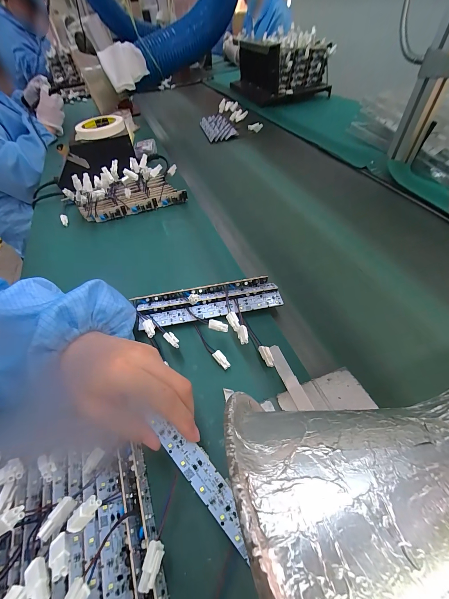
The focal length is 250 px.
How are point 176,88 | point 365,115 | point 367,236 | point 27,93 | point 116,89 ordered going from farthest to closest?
point 176,88
point 27,93
point 116,89
point 365,115
point 367,236

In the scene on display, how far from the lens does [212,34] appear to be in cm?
94.1

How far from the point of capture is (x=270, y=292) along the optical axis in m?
0.350

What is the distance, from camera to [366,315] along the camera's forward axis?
0.363 metres

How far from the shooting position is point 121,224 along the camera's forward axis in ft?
1.717

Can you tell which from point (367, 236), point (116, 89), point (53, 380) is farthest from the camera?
point (116, 89)

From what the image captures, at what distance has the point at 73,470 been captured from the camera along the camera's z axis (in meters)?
0.218

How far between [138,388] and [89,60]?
1.159m

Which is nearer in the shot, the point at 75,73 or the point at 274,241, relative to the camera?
the point at 274,241

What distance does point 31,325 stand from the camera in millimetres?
252

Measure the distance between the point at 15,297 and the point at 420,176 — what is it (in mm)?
800

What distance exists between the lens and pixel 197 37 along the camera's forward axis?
90.5 cm

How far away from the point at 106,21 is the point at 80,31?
1.137ft

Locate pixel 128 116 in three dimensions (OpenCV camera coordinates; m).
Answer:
(-0.328, -0.617, 0.879)

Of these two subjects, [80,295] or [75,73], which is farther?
[75,73]

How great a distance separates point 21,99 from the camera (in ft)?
3.592

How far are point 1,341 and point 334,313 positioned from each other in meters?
0.401

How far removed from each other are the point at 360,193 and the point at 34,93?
130.0 cm

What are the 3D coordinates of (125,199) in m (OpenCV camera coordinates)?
(-0.202, -0.200, 0.517)

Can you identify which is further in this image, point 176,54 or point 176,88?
point 176,88

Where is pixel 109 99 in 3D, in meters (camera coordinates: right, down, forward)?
(-0.389, -0.672, 0.876)

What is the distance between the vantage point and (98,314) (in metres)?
0.255

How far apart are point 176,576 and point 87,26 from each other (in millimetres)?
1882
